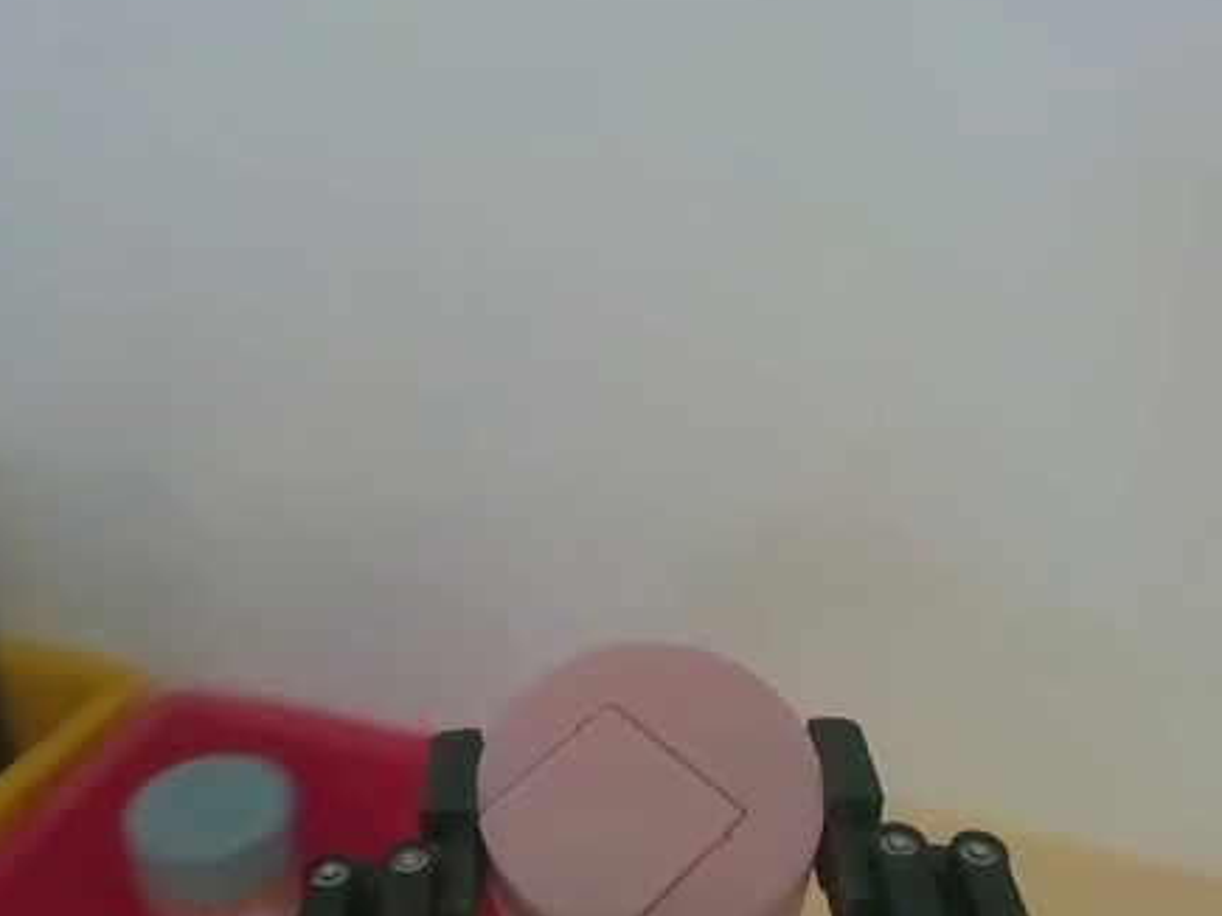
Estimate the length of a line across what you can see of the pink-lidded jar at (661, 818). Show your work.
Real size ≈ 4.8 cm
Edge pixels: (482, 834), (821, 805)
Apparent size = √((821 - 482)² + (834 - 805)²) = 340 px
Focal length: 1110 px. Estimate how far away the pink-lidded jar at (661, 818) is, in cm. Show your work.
Distance from the camera = focal length · real size / apparent size = 1110 · 4.8 / 340 = 15.7 cm
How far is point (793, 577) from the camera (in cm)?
34.8
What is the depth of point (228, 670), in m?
0.43
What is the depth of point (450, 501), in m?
0.37
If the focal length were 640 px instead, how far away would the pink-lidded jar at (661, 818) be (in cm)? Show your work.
Distance from the camera = focal length · real size / apparent size = 640 · 4.8 / 340 = 9.0 cm
